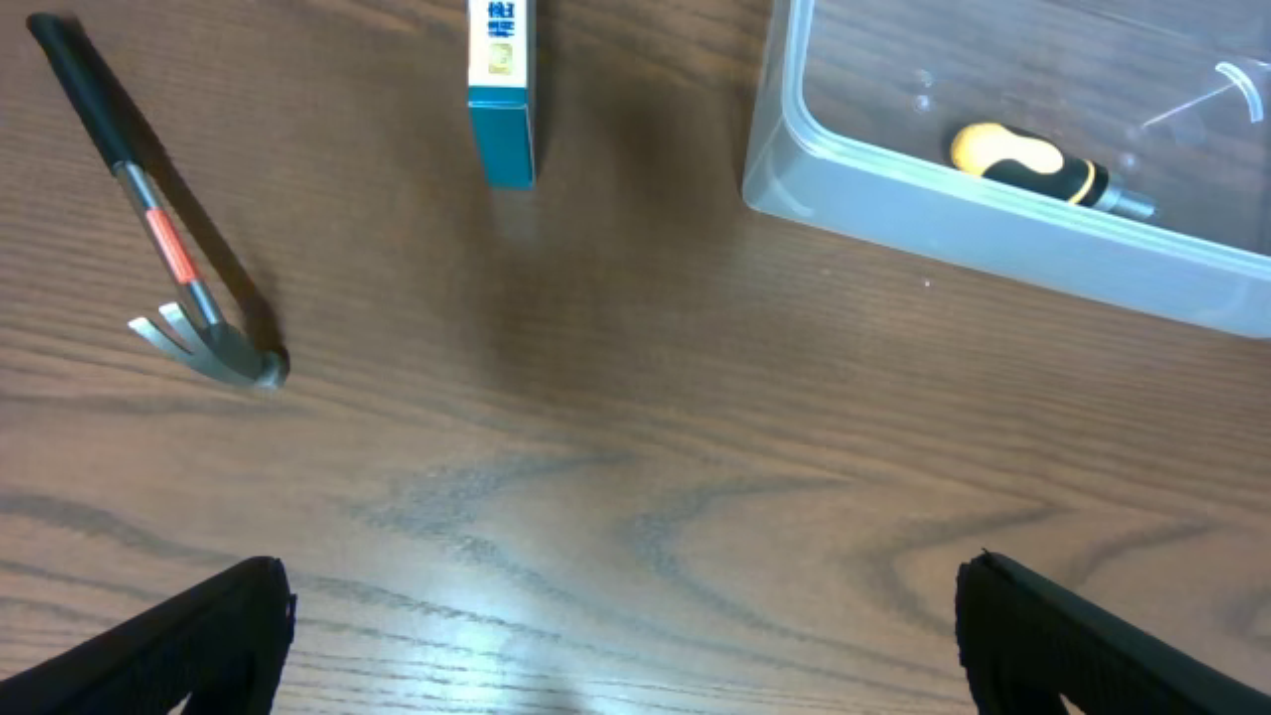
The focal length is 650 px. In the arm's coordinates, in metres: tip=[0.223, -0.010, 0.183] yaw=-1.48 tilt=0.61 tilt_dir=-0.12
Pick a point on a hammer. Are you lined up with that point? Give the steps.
Hammer: at (169, 237)
Spot straight below the gripper: (575, 492)
Error right in the image ≈ -0.163 m
Error up in the image ≈ 0.100 m
Image right, in the arm's axes = (cos(yaw), sin(yaw)) = (cos(-1.48), sin(-1.48)) = (0.091, -0.996)
Image up, in the arm's axes = (-sin(yaw), cos(yaw)) = (0.996, 0.091)
Move = error right × image right + error up × image up = -0.163 × (0.091, -0.996) + 0.100 × (0.996, 0.091) = (0.085, 0.171) m
New position = tip + move = (0.223, -0.010) + (0.085, 0.171) = (0.308, 0.161) m
Length of the move = √(0.085² + 0.171²) = 0.191 m
Lined up (within 0.02 m)? 0.191 ≥ 0.02, so no
